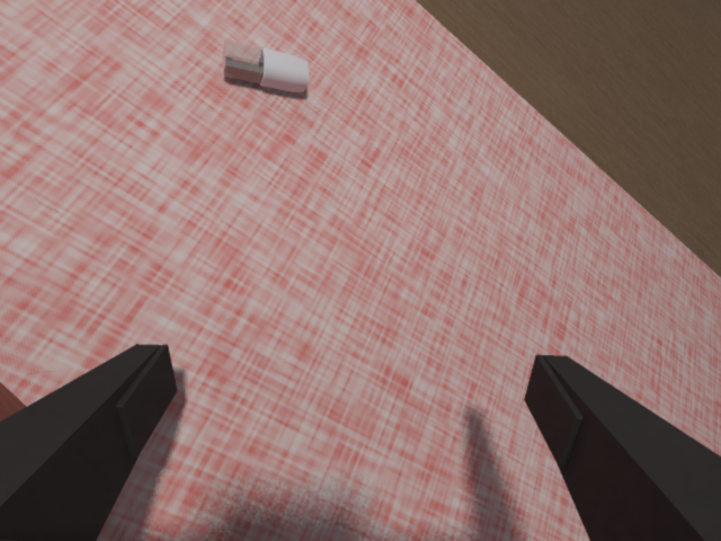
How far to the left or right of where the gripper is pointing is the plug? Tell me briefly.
To be in line with the plug, the fingertips should slide 36mm left.
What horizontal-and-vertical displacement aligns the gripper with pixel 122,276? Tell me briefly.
Aiming the tool tip at pixel 122,276 without moving forward requires 77mm left and 19mm up.
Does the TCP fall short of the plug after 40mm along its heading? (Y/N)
Y
